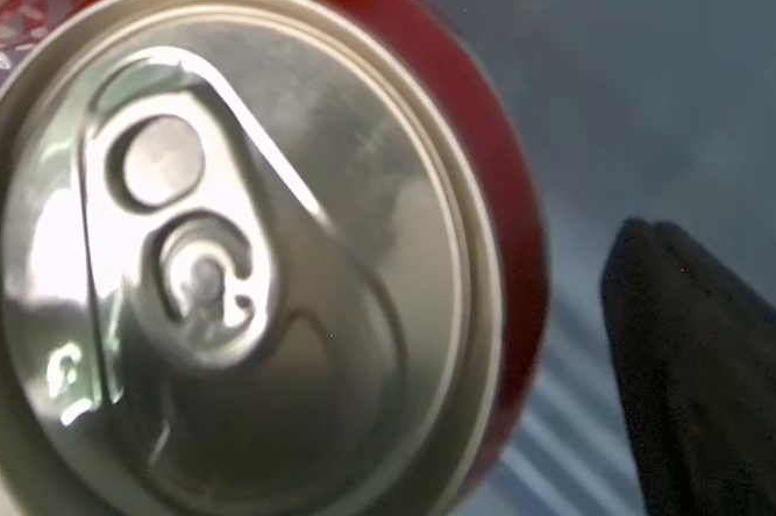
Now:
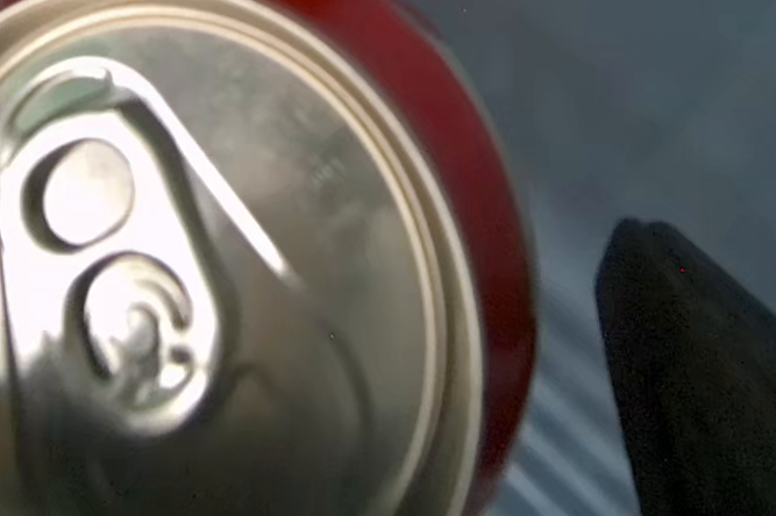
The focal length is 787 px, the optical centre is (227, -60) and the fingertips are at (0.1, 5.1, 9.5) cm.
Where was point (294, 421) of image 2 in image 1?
[340, 359]
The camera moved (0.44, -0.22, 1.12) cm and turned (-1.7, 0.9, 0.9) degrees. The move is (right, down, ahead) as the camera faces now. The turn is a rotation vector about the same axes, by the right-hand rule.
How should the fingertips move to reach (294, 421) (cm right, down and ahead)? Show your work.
Same point in image 1: (340, 359)
Lens distortion: small
Corrected for the turn = (340, 359) rotated by (1.7, -0.9, -0.9) degrees = (332, 327)
Shift in y = 327 - 421 = -94 px
Pixels from centre = 327 - (-60) = 387 px
Depth = (focal length · move down - pixels from centre · move ahead) / shift = (787 · (-0.22) - 387 · 1.12) / (-94) = (-173.14 - 433.44) / (-94) = -606.58 / (-94) = 6.5 cm
Right of the camera ≈ 0.5 cm
Down from the camera ≈ 3.7 cm
From the fingertips = (right, down, depth) - fingertips = (0.5, 3.7, 6.5) - (0.1, 5.1, 9.5) = (0.4, -1.4, -3.0) cm
Between the fingers? no
